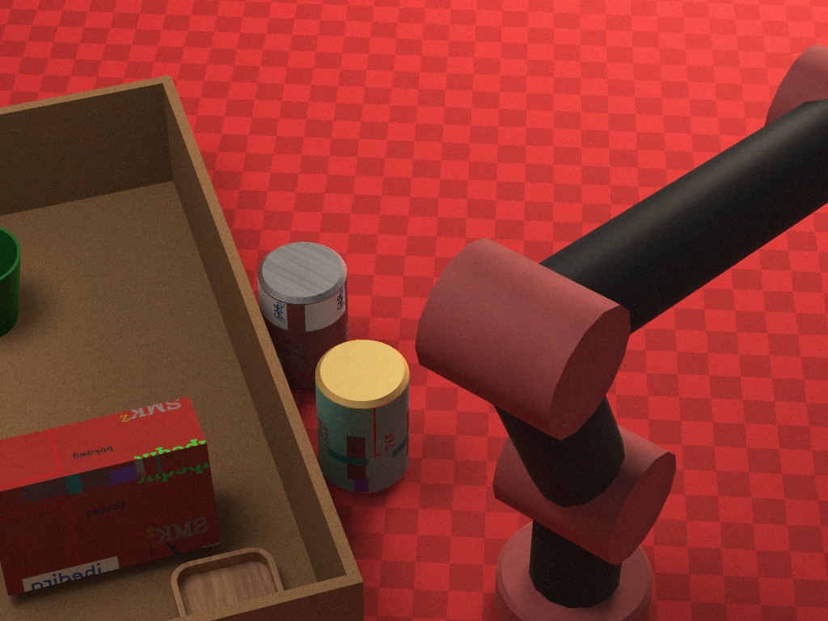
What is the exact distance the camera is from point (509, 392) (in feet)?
3.918

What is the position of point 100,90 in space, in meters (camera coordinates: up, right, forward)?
(0.197, -0.281, 1.793)

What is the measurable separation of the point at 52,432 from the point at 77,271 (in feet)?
0.980

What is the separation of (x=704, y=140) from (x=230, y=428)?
1.889 ft

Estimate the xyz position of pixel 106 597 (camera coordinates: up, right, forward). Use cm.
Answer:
(-22.1, -23.7, 154.1)

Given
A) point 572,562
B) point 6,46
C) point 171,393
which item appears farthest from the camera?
point 6,46

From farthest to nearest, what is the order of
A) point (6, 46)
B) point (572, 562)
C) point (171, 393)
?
1. point (6, 46)
2. point (171, 393)
3. point (572, 562)

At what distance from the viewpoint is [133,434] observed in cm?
152.0

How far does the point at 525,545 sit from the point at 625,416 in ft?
0.631

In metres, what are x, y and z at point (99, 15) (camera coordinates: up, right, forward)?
(0.306, -0.327, 2.070)

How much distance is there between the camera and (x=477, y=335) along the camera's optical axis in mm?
1195

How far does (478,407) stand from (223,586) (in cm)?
27.9

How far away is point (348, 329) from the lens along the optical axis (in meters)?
1.690

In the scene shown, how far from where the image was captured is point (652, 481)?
141.2cm

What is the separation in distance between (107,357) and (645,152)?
1.840ft

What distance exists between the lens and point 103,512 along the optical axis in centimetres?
151.1

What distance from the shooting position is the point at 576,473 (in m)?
1.344

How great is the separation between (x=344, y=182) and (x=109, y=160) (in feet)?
0.725

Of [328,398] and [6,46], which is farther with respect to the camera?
[6,46]

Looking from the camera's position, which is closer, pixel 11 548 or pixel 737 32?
pixel 11 548

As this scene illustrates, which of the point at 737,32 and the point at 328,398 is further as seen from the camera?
the point at 737,32

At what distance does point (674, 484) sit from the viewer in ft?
5.340

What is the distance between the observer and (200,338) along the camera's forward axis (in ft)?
5.701
